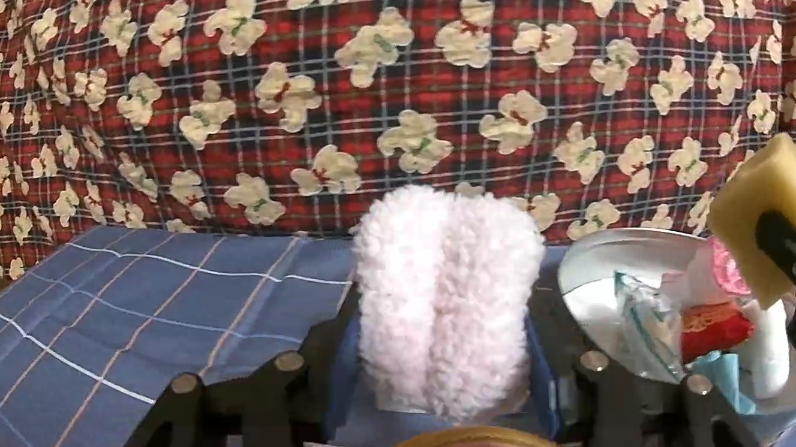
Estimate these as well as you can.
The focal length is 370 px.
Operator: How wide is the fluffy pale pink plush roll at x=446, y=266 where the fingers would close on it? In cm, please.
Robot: 4.9
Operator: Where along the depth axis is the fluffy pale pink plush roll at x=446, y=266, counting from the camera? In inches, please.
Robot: 4.3
